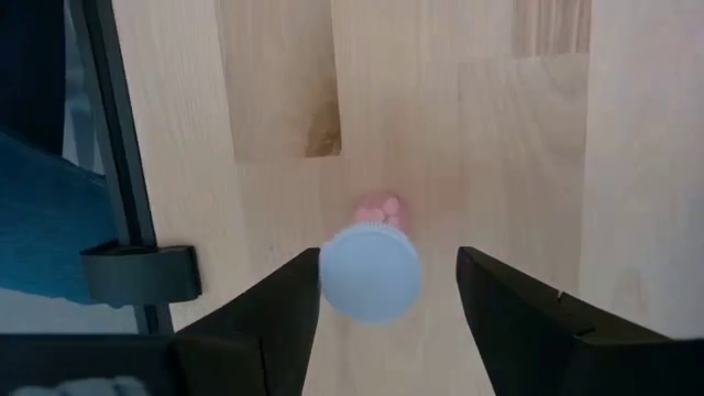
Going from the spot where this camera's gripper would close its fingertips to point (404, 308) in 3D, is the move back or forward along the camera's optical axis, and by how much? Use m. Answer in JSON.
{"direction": "back", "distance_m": 0.017}

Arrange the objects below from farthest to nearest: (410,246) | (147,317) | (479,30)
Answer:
(147,317) → (479,30) → (410,246)

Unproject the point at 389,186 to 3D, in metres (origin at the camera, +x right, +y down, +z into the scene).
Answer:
(0.015, -0.005, 0.146)

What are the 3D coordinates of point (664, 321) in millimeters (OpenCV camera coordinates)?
(125, 49, 142)

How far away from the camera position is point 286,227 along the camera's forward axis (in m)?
0.15

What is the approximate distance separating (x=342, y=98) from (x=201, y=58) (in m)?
0.06

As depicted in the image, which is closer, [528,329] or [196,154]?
[528,329]

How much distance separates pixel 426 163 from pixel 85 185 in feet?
0.53

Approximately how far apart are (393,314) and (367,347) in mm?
78

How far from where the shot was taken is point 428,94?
0.14 metres

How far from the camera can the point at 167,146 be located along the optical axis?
155mm

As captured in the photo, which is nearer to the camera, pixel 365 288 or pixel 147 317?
pixel 365 288

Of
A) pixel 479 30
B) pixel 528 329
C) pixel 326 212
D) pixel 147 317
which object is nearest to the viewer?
pixel 528 329

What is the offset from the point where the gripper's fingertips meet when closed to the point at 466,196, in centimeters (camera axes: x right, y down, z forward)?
(3.5, -2.0, 3.4)

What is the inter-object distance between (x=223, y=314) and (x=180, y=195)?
11.0 cm

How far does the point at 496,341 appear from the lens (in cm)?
8.2

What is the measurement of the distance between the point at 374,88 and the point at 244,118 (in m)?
0.06

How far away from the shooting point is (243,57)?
0.14m

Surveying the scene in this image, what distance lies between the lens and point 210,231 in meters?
0.16

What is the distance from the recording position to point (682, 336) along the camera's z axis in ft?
0.47

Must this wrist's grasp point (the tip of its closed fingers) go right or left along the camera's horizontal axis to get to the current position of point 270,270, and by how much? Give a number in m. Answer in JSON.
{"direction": "left", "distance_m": 0.048}

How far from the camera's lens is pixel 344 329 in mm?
161

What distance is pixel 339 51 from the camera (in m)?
0.14

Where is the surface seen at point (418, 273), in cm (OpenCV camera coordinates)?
(1.6, 1.9, 9.1)

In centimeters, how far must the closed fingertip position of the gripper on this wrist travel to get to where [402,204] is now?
4.2

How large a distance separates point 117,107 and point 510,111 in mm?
164

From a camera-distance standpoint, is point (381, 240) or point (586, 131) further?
point (586, 131)
